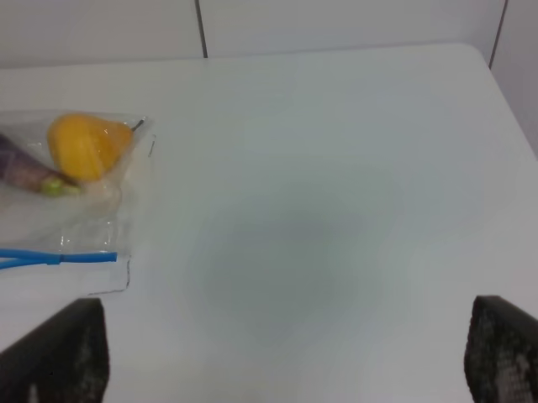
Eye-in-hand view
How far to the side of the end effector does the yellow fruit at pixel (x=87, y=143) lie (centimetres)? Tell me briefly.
17.5 cm left, roughly.

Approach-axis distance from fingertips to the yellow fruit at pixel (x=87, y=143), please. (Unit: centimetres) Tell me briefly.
37.4 cm ahead.

